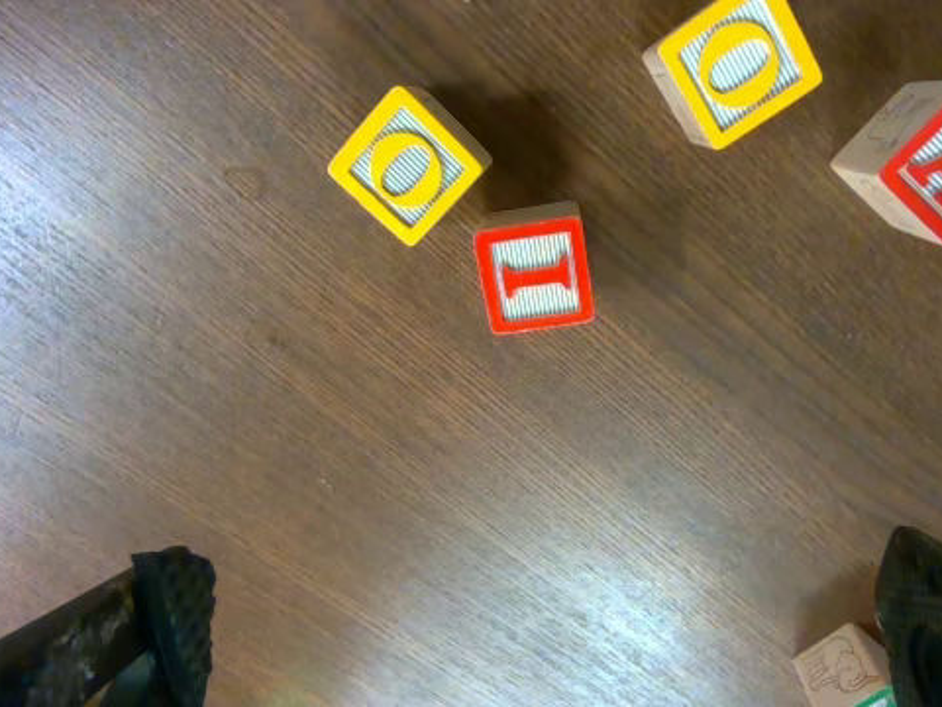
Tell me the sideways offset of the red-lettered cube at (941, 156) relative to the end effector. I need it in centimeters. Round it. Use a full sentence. The lateral offset of the red-lettered cube at (941, 156) from the gripper fingertips is 10 centimeters to the right.
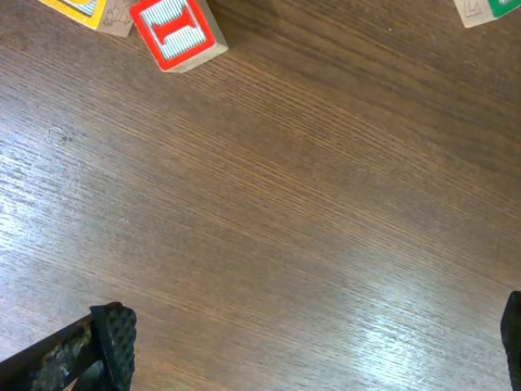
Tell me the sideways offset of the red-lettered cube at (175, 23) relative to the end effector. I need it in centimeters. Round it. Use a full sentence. The lateral offset of the red-lettered cube at (175, 23) from the gripper fingertips is 6 centimeters to the left.
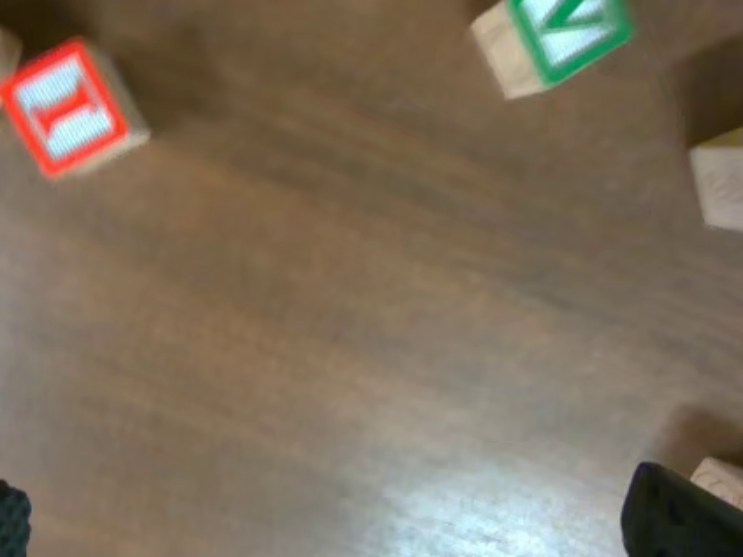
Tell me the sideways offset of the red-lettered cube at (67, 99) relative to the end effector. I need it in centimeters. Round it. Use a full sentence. The lateral offset of the red-lettered cube at (67, 99) from the gripper fingertips is 7 centimeters to the left.
